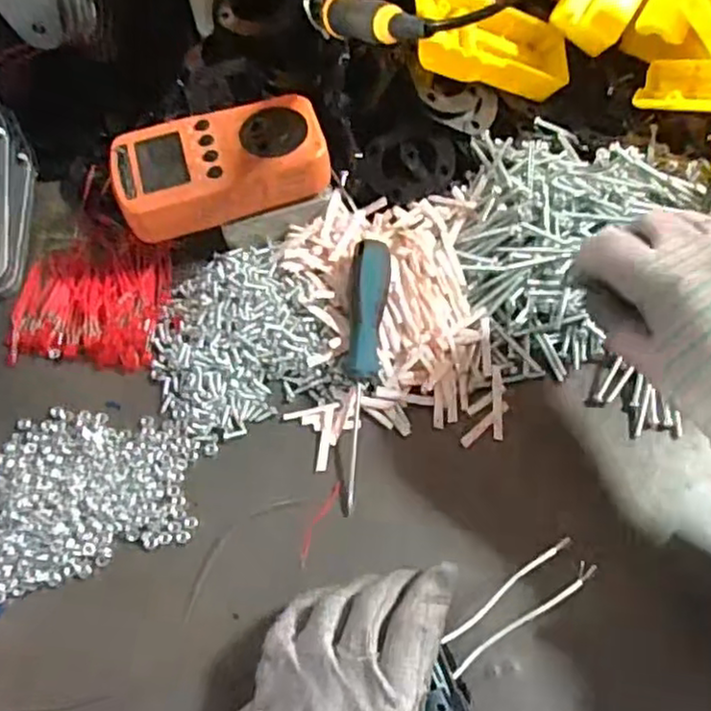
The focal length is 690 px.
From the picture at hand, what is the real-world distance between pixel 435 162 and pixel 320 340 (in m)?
0.145

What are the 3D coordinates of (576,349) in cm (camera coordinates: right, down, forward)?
(13.3, -0.4, 41.6)

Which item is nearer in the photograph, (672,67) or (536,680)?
(536,680)

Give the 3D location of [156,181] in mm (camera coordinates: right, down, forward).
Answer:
(-118, -103, 411)

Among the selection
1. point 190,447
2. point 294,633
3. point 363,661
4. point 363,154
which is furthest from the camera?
point 363,154

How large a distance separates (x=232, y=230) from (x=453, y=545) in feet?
0.790

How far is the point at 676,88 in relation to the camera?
461 millimetres

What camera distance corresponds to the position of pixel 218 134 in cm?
42.5

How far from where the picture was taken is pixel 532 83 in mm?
455

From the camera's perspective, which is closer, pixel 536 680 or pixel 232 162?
pixel 536 680

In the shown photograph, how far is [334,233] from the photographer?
437 millimetres

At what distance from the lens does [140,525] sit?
378 mm

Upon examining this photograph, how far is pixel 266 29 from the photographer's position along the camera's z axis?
475 millimetres

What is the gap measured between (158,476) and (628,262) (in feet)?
0.887

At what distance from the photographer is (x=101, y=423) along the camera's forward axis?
40.8 centimetres

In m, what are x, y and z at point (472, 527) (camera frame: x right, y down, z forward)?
(0.064, 0.094, 0.376)

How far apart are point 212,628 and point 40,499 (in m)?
0.118

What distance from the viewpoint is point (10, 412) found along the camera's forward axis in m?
0.420

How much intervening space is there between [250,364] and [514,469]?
6.53 inches

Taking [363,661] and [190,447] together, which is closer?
[363,661]

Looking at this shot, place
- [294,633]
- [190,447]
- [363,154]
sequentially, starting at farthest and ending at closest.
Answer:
[363,154] > [190,447] > [294,633]

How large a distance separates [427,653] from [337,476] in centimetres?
12.7

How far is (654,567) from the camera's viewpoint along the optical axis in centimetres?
36.1
